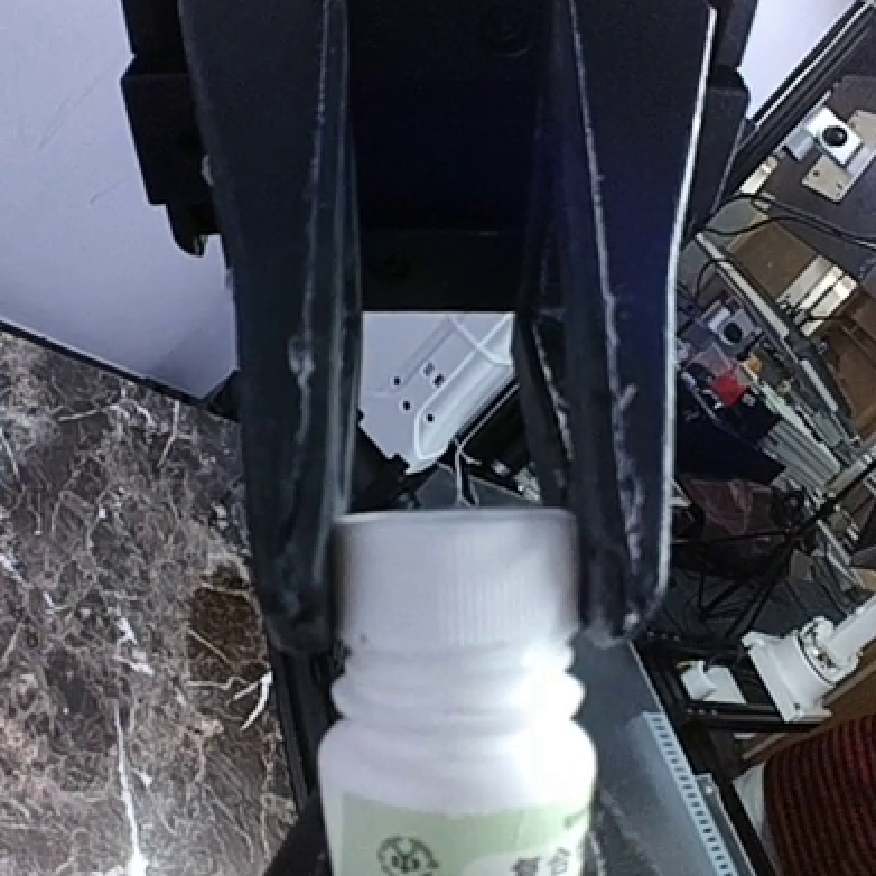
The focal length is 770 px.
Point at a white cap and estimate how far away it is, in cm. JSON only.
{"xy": [451, 576], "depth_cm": 6.7}
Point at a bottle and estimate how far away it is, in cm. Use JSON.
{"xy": [455, 756], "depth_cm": 6.4}
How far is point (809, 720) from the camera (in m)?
0.960
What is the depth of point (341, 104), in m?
0.080
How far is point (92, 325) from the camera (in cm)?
67.5
